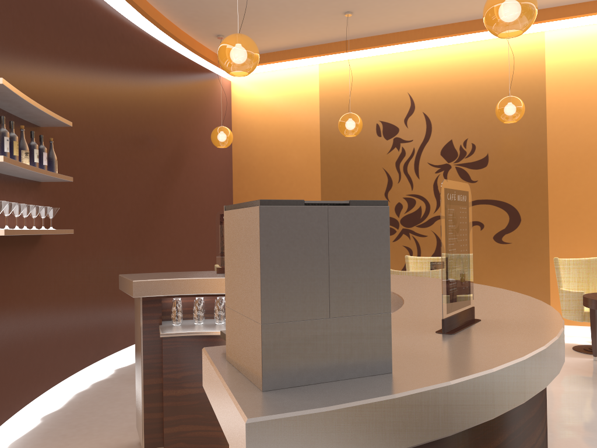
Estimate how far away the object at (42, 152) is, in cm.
391.6
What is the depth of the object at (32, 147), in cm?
375.8
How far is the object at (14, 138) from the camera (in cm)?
341.5
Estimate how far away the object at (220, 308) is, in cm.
322.0
